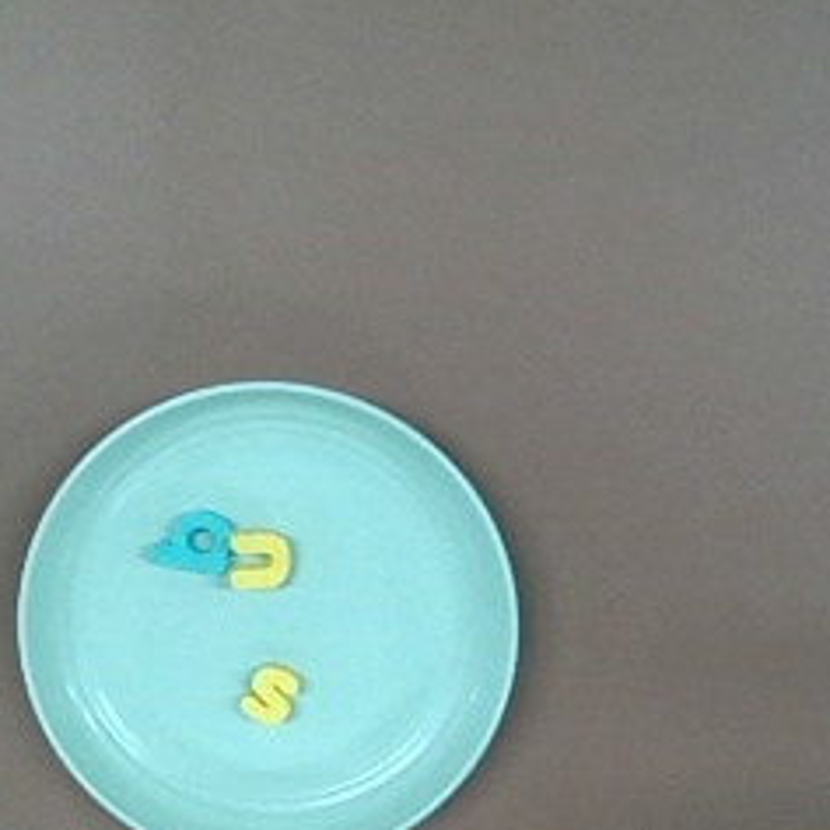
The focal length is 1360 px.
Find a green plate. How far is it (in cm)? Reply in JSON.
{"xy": [443, 733], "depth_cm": 56.0}
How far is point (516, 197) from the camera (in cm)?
53.3
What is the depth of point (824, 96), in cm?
52.6
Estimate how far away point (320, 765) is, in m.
0.570
